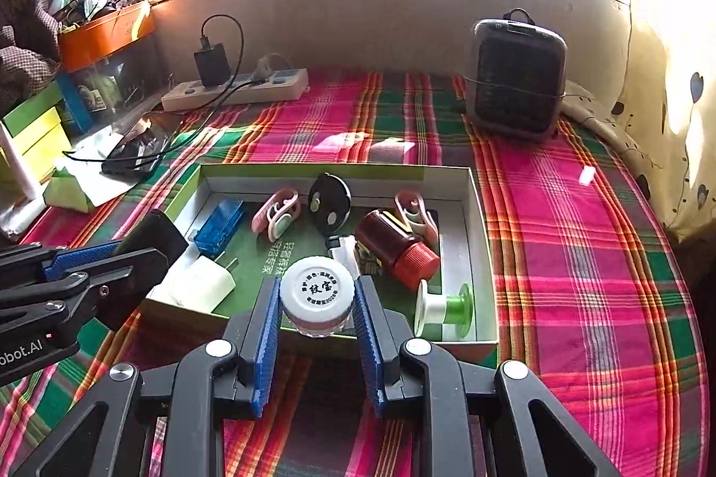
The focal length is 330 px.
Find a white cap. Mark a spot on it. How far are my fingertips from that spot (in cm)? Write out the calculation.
Where the fingertips would meet: at (316, 293), depth ≈ 12.9 cm
White cap: at (317, 289), depth ≈ 11.0 cm
Ahead = object depth - fingertip depth = 11.0 - 12.9 = -1.9 cm
Right of the fingertips ≈ 0.0 cm
Down from the fingertips ≈ -0.7 cm
Total distance = √(ahead² + right² + down²) = √((-1.9)² + 0.0² + (-0.7)²) = 2.0 cm
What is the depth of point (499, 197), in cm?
25.7
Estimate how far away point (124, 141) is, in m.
0.386
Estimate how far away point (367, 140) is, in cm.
34.9
